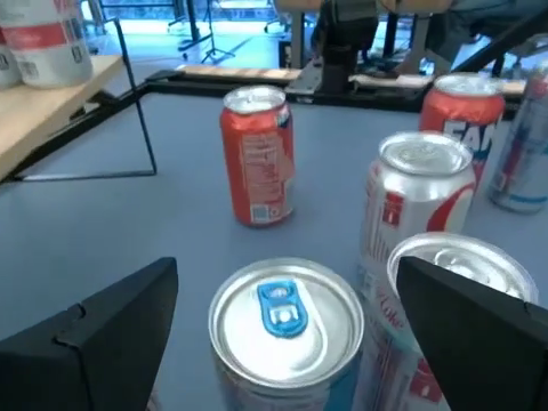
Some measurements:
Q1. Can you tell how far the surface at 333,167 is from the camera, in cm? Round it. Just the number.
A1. 49

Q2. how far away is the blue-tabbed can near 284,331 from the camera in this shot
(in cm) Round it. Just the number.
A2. 12

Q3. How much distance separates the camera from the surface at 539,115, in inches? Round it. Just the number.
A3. 13

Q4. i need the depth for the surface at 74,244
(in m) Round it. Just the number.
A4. 0.39

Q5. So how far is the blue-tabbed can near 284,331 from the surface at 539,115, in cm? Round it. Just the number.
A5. 33

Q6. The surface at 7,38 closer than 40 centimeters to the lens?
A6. Yes

